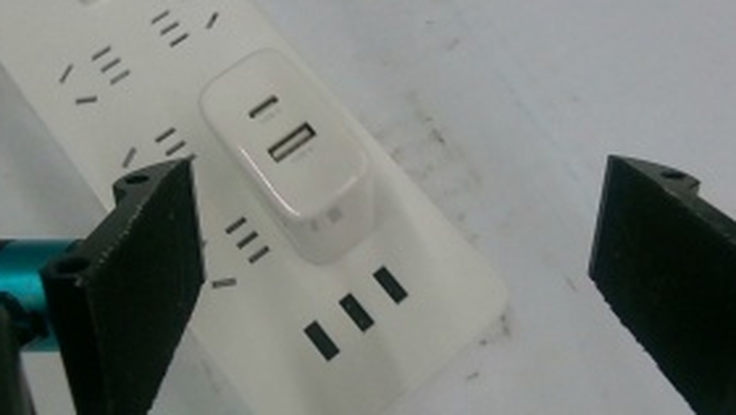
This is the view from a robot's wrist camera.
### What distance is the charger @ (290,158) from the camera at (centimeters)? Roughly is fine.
19 centimetres.

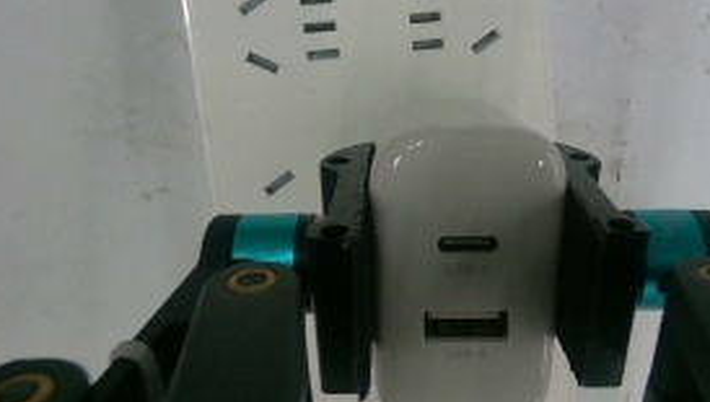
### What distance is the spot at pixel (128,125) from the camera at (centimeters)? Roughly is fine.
16 centimetres.

